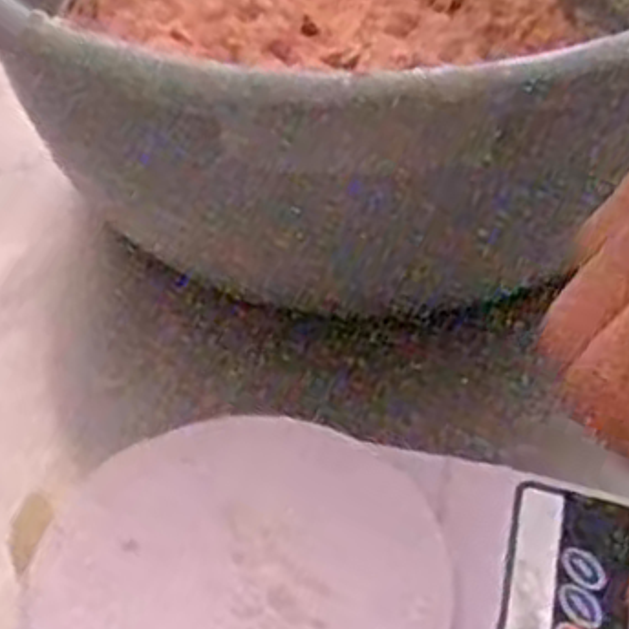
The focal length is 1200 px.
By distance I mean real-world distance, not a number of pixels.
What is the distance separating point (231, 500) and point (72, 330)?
145 mm

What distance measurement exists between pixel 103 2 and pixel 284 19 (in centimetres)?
9.4

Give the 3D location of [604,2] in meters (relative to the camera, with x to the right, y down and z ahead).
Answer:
(0.158, -0.170, 0.658)

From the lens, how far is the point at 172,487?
424mm

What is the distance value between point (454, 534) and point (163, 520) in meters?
0.099

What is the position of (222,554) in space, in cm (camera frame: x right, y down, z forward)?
(-3.1, 8.0, 40.3)

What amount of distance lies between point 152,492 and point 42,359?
12.0cm

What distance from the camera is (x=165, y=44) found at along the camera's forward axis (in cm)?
57.2

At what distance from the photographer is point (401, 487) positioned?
42.5 cm

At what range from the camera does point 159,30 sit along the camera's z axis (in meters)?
0.574

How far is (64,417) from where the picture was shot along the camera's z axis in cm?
50.3

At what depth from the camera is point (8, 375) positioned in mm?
511

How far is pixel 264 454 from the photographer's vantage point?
0.433 m

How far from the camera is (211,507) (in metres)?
0.417

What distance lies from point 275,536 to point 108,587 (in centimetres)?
5.8

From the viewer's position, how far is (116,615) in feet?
1.273

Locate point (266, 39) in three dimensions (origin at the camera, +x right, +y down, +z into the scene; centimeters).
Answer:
(-2.3, -13.2, 56.9)
